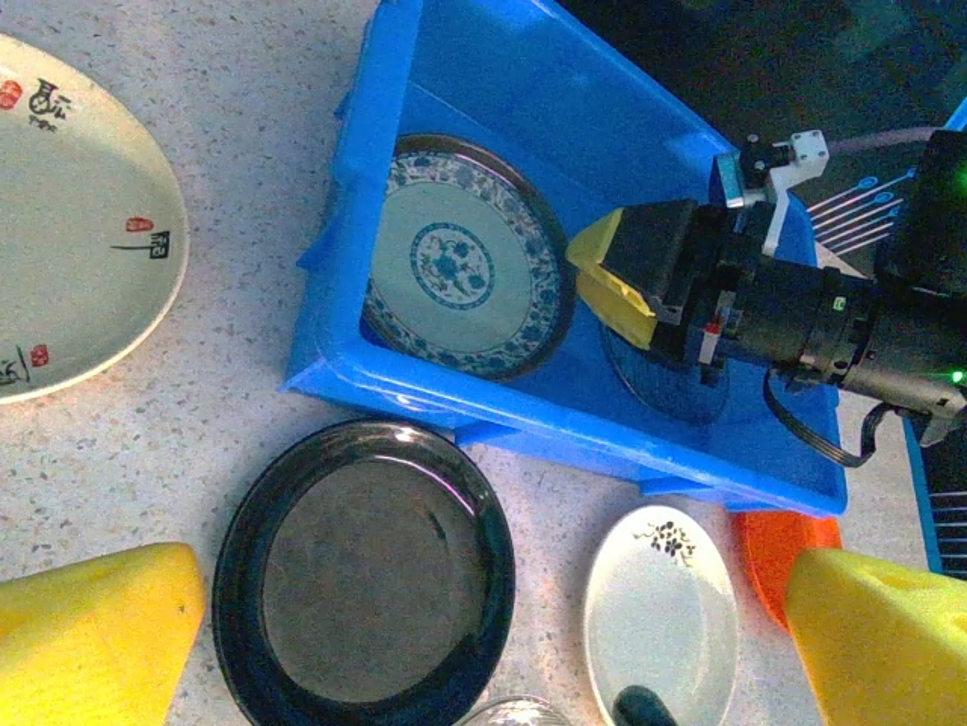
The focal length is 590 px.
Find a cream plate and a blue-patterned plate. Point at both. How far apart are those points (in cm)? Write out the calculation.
Cream plate: at (659, 598), depth ≈ 39.6 cm
Blue-patterned plate: at (472, 280), depth ≈ 35.0 cm
Difference in the image plane ≈ 24.3 cm
Depth difference = 39.6 − 35.0 = 4.6 cm
Straight-line distance = √(difference in the image plane² + depth difference²) = √(24.3² + 4.6²) = 24.7 cm
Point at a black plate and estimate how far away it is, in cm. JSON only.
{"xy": [364, 598], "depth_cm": 27.5}
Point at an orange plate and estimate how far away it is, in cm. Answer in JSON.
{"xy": [774, 537], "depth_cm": 48.9}
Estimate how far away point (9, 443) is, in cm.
21.6
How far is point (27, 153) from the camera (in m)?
0.240
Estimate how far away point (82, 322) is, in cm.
23.5
